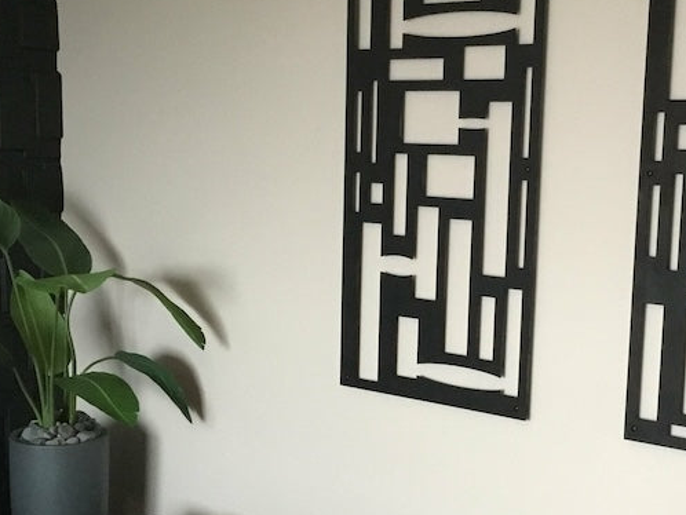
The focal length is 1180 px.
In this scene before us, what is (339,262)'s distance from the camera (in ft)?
9.23

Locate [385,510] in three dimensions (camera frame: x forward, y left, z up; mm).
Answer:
(2767, -100, -601)

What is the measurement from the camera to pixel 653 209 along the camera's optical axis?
228 cm

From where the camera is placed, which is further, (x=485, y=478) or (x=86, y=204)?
(x=86, y=204)

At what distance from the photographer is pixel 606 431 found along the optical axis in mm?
2389

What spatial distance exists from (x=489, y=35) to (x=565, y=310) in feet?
1.97

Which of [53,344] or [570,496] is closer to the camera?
[570,496]

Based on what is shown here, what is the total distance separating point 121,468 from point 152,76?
1.12m

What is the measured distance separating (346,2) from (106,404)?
3.69 feet

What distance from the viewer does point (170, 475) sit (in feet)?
10.7

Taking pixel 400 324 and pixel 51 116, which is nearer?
pixel 400 324

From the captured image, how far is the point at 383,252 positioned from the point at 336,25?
21.4 inches

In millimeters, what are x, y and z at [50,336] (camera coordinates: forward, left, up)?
(2988, 736, -201)

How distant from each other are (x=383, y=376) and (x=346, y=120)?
602 mm

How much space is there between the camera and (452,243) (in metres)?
2.59

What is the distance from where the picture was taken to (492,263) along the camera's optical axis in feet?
8.30

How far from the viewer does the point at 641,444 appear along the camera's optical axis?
92.1 inches

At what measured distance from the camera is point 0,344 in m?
3.04

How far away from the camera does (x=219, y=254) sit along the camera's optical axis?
307 centimetres

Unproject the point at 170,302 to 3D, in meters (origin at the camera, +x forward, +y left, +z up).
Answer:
(2.86, 0.42, -0.11)

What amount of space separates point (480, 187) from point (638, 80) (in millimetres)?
414
